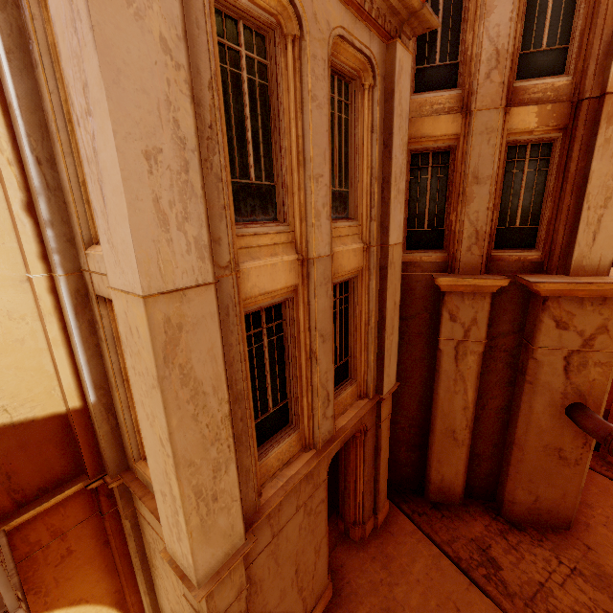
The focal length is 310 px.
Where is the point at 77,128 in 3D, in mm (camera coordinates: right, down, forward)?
(-2178, -1687, 2910)

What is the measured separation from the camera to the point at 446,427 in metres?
9.31

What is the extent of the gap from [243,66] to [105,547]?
29.9 feet

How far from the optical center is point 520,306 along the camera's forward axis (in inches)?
324

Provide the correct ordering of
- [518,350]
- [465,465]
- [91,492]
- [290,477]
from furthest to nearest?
[465,465], [518,350], [91,492], [290,477]

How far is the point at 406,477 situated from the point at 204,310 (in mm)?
10302

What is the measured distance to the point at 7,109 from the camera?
4.19 m

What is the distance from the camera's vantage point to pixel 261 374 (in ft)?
17.1

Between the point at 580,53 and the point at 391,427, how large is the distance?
1056 cm

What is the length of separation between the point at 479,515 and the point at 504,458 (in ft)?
6.57

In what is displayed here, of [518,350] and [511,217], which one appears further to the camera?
[518,350]

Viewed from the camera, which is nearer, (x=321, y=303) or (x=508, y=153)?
(x=321, y=303)

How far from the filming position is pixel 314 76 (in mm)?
4555

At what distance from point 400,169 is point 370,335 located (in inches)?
151

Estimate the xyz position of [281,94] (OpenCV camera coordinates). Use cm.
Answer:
(-37, -309, 446)

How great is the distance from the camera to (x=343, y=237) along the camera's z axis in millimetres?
6246

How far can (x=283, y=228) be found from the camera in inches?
192

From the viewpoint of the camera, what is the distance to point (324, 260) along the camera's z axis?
213 inches

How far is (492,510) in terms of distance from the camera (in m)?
9.74

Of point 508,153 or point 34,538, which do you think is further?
point 508,153

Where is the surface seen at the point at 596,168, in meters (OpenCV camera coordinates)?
(6.37, -3.04, 6.74)

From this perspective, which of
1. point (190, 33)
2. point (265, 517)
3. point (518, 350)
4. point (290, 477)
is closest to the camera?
point (190, 33)

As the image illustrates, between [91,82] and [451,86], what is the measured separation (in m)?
8.08
